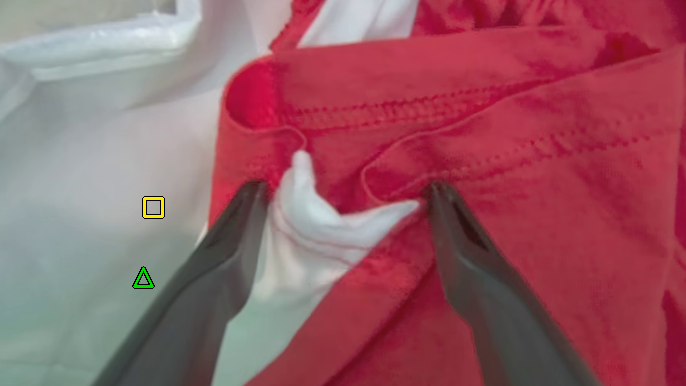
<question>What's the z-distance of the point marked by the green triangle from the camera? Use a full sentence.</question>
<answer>From the lens, the point marked by the green triangle is about 111 millimeters away.</answer>
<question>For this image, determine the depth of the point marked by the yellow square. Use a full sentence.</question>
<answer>The camera sees the point marked by the yellow square at a depth of 110 millimeters.</answer>
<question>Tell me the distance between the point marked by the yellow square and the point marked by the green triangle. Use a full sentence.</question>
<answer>In the real scene, the point marked by the yellow square and the point marked by the green triangle are separated by 20 millimeters, point to point.</answer>
